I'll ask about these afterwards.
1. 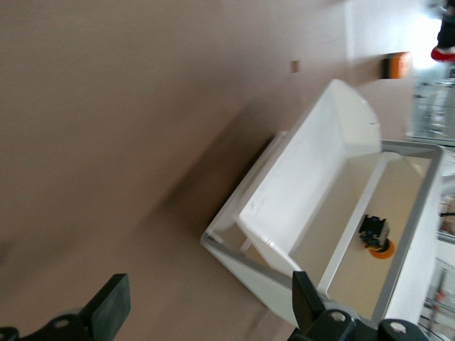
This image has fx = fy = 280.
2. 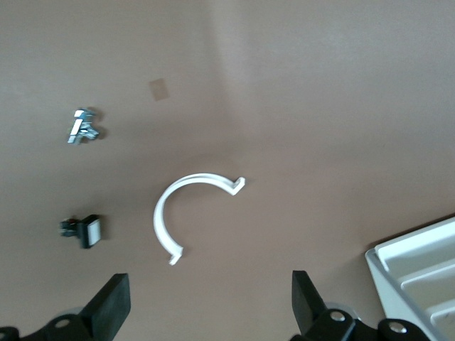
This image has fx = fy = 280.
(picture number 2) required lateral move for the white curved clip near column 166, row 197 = left
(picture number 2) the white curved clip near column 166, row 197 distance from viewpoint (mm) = 457
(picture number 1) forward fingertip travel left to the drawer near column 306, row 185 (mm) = 256
